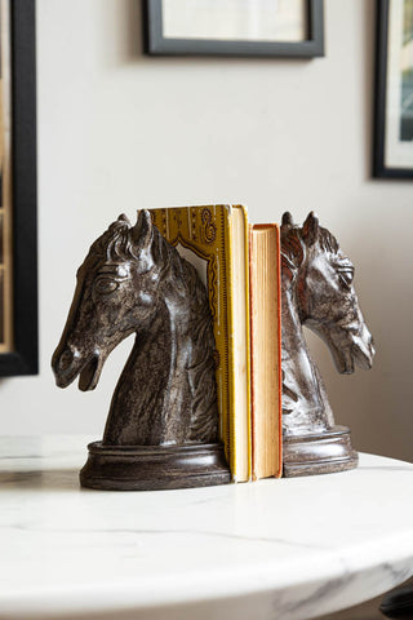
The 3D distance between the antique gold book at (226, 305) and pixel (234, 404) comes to 2.8 in.
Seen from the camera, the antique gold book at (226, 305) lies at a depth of 40.6 in.
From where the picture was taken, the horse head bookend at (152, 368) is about 41.2 in away.
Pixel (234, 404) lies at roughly 40.4 in from the camera.
